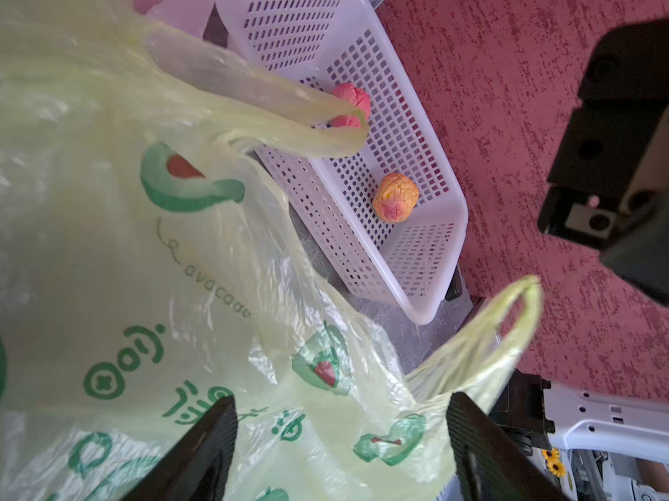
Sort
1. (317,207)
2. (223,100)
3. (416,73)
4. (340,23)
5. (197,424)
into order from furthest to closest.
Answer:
1. (416,73)
2. (340,23)
3. (317,207)
4. (223,100)
5. (197,424)

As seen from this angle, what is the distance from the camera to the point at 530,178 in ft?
1.835

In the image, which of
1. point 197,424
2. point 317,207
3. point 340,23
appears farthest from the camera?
point 340,23

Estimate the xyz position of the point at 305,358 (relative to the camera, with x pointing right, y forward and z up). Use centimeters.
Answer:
(-1.3, 13.0, -4.6)

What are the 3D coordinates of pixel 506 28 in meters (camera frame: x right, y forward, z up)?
(0.327, 0.523, 0.395)

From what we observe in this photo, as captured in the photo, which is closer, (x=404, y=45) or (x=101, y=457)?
(x=101, y=457)

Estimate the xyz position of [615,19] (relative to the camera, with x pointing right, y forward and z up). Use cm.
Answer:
(44.7, 43.3, 34.5)

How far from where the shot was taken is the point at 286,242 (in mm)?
132

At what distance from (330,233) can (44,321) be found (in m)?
0.240

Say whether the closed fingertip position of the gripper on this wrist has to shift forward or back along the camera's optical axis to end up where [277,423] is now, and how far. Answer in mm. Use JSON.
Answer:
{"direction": "forward", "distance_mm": 52}

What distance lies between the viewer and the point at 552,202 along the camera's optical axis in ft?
0.359

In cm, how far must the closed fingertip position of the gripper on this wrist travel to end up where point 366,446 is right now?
8.3

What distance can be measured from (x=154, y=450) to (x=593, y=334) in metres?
0.747

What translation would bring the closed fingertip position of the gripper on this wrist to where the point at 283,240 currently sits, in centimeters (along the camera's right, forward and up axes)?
(-2.6, 3.5, 5.4)

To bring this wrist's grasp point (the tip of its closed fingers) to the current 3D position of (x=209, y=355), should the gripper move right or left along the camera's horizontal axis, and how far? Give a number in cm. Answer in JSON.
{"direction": "left", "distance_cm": 5.8}

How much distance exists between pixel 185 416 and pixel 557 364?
2.505 ft

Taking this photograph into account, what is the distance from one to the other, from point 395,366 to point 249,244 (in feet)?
0.325

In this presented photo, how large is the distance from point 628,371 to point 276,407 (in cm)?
74.1

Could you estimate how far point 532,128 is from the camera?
1.764 ft

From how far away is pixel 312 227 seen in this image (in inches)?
13.39

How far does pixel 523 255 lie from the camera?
0.604m

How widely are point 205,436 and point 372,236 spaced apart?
1.239ft

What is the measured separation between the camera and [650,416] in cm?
27.9

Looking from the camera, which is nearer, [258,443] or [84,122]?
[84,122]

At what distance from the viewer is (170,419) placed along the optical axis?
5.14 inches

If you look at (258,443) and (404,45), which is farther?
(404,45)

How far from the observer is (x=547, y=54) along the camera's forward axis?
0.496 meters
